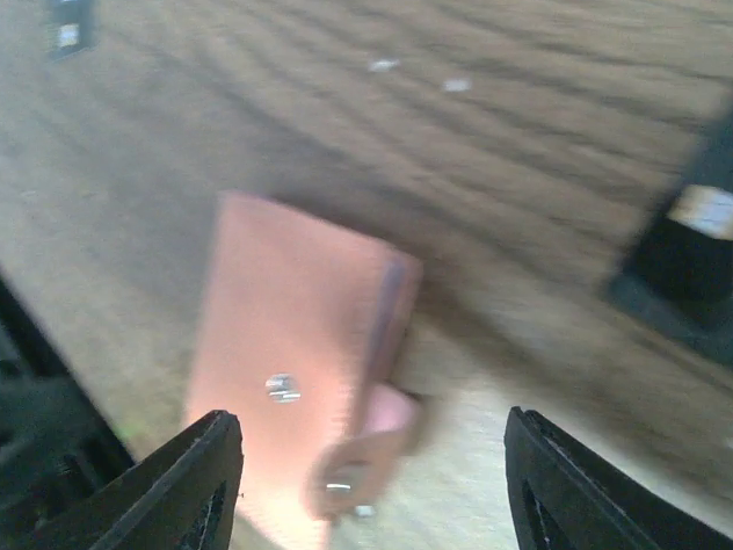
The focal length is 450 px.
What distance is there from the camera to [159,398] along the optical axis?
8.47 inches

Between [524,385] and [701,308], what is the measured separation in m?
0.044

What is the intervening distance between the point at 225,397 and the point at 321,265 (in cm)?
6.6

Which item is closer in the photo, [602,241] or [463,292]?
[602,241]

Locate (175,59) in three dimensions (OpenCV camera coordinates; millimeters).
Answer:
(-84, -95, 197)

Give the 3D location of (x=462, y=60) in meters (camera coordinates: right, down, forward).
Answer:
(0.027, -0.060, 0.126)

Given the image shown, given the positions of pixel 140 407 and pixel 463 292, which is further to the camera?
pixel 140 407

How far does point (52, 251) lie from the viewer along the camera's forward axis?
0.271 meters

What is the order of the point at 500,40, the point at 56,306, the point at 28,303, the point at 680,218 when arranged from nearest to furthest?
the point at 680,218
the point at 500,40
the point at 56,306
the point at 28,303

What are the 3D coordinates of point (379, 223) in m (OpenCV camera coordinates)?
(0.004, -0.016, 0.143)

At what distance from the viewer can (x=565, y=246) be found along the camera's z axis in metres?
0.113

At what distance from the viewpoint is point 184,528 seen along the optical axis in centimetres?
7.5

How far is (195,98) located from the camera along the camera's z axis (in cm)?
19.1

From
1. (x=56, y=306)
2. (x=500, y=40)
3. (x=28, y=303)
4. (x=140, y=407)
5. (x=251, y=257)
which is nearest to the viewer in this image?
(x=500, y=40)

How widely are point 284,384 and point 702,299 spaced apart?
0.110 metres

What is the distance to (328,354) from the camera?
12.8 cm

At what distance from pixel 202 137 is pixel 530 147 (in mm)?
135

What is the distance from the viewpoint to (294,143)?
0.161 metres

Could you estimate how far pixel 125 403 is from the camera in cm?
23.3

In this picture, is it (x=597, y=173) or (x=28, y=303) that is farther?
(x=28, y=303)

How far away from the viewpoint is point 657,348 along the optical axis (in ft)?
0.338

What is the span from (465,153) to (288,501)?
117 mm
